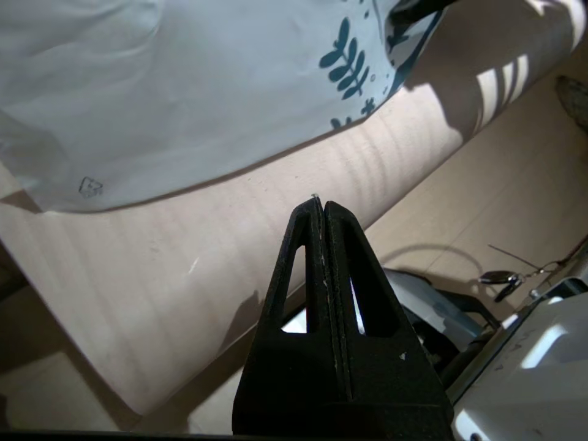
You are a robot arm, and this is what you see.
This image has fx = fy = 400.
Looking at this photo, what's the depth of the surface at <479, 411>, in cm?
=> 34.2 cm
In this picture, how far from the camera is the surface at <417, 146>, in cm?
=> 25.0 cm
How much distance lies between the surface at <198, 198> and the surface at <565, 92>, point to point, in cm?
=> 171.6 cm
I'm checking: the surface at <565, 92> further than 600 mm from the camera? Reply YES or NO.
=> YES
